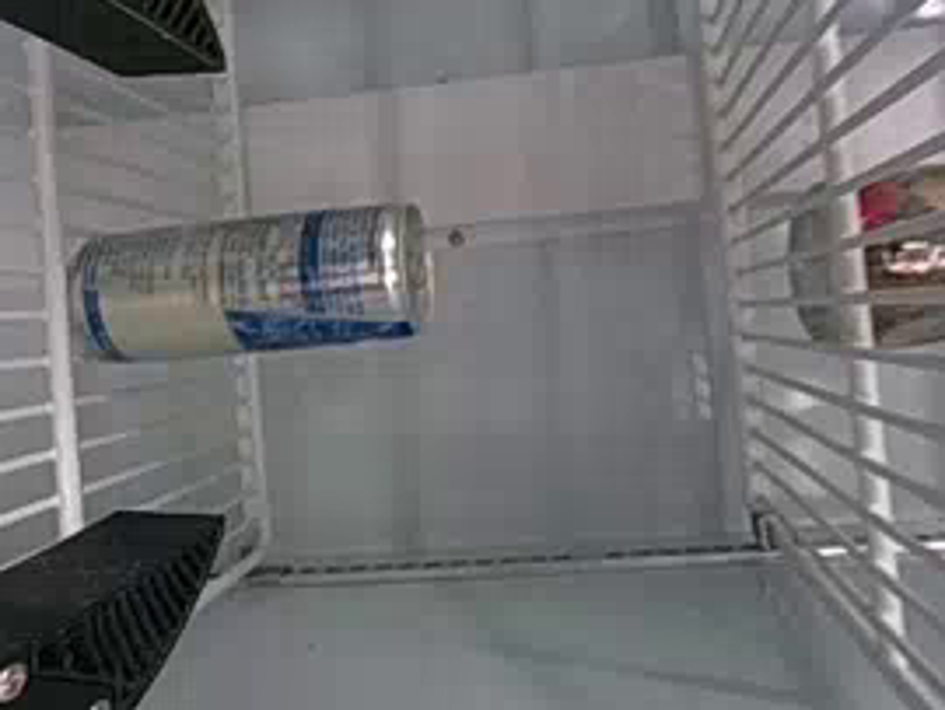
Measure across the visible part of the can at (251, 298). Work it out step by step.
True size ≈ 4.8 cm
Opposite edges: (244, 222), (256, 350)
Size in the image = √((256 - 244)² + (350 - 222)²) = 129 px
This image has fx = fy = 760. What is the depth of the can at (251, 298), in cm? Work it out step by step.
Distance from the camera = focal length · true size / size in the image = 760 · 4.8 / 129 = 28.3 cm
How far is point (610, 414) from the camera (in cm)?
44.3
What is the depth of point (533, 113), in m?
0.43
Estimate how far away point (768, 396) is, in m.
0.40
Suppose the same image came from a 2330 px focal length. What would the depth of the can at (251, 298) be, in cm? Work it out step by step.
Distance from the camera = focal length · true size / size in the image = 2330 · 4.8 / 129 = 86.7 cm
